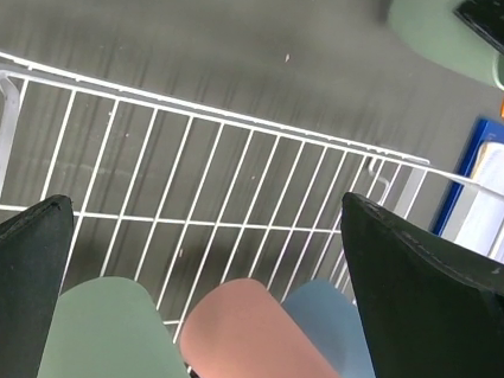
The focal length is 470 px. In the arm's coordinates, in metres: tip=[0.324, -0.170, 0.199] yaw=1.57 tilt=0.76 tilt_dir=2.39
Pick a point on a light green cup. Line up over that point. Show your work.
Light green cup: at (113, 370)
Spot straight below the gripper: (53, 95)
Offset right in the picture ≈ -0.013 m (as if seen from straight overhead; perspective puts the point's pixel right of the landing spot)
Offset up in the picture ≈ -0.128 m
Picture right, in the arm's axes = (cos(yaw), sin(yaw)) = (cos(1.57), sin(1.57)) = (0.001, 1.000)
Picture up, in the arm's axes = (-sin(yaw), cos(yaw)) = (-1.000, 0.001)
Move = offset right × picture right + offset up × picture up = -0.013 × (0.001, 1.000) + (-0.128) × (-1.000, 0.001) = (0.128, -0.013) m
New position = tip + move = (0.324, -0.170) + (0.128, -0.013) = (0.452, -0.183) m
Length of the move = √(0.128² + (-0.013)²) = 0.129 m
Lined up already (within 0.02 m)? 0.129 ≥ 0.02, so no
